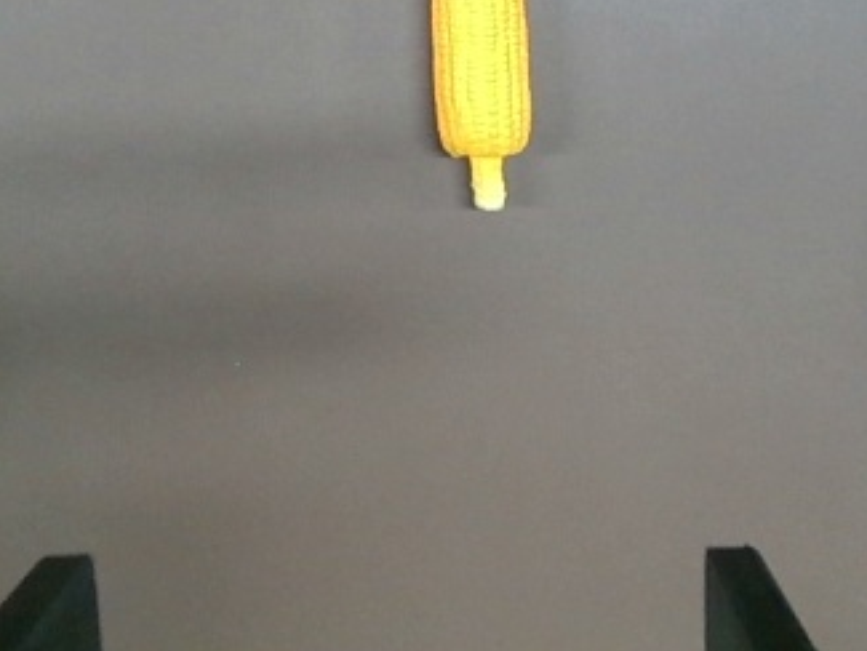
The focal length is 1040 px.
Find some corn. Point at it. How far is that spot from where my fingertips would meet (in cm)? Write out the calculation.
Where the fingertips would meet: pixel (405, 564), depth ≈ 16.4 cm
Corn: pixel (481, 70), depth ≈ 52.6 cm
Forward = object depth - fingertip depth = 52.6 - 16.4 = 36.2 cm
Right of the fingertips ≈ 1.5 cm
Down from the fingertips ≈ -11.9 cm
Straight-line distance = sqrt(forward^2 + right^2 + down^2) = sqrt(36.2^2 + 1.5^2 + (-11.9)^2) = 38.1 cm
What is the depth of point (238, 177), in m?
0.58
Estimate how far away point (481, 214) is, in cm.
58.5
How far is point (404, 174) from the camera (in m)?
0.58
